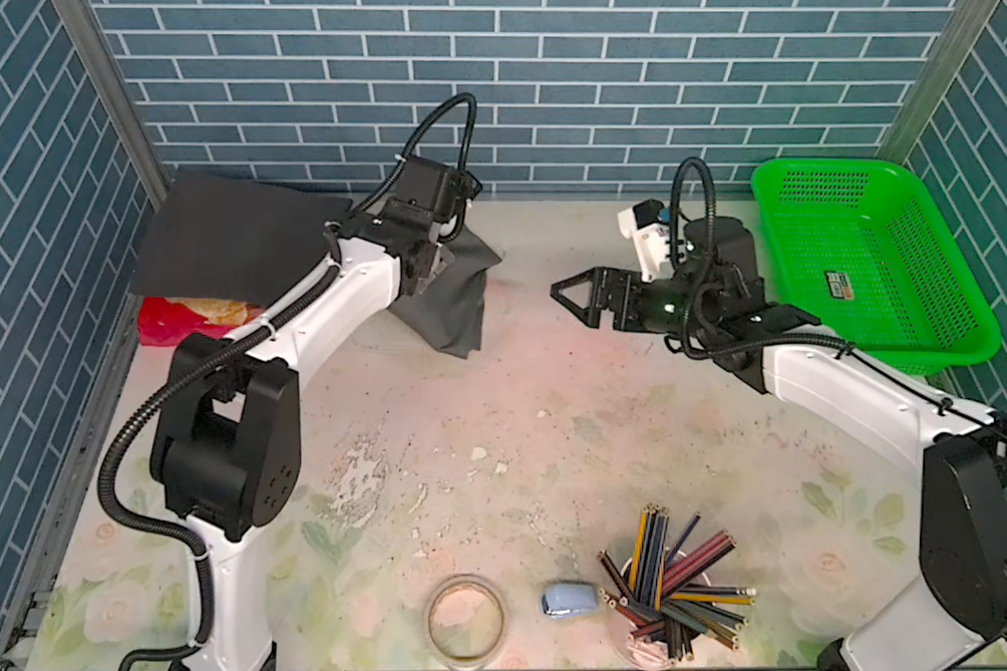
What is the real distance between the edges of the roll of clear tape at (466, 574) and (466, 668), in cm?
9.3
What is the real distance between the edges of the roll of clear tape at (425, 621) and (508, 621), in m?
0.091
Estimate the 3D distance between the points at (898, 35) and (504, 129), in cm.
57.8
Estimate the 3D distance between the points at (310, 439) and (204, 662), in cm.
35.2
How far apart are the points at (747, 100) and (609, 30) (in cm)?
26.0
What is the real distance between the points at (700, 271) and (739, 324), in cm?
6.3
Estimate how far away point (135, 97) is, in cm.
111.2
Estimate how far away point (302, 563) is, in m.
0.861
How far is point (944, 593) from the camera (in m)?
0.497
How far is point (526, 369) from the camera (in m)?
1.041
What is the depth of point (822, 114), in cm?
115.0
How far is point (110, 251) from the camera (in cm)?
110.9
